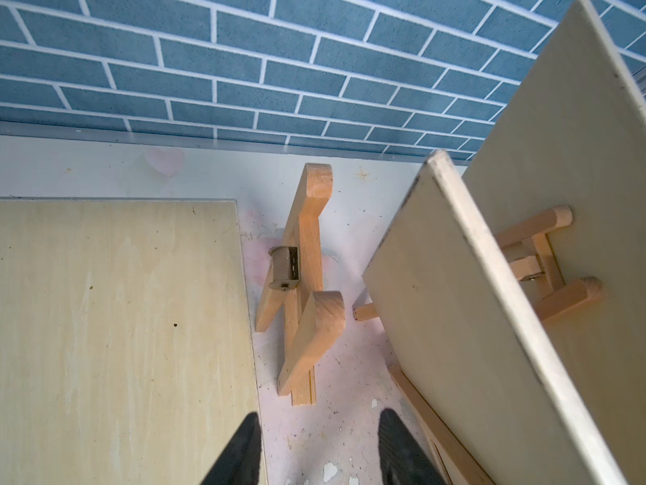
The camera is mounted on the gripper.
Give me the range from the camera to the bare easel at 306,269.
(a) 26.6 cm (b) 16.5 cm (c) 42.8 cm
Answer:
b
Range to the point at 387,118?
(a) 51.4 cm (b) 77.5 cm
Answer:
a
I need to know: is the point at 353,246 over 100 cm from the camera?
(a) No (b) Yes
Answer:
a
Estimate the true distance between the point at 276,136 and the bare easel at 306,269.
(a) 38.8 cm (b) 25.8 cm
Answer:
a
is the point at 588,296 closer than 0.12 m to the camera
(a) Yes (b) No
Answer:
b
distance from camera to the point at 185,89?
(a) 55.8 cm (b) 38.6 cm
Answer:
b
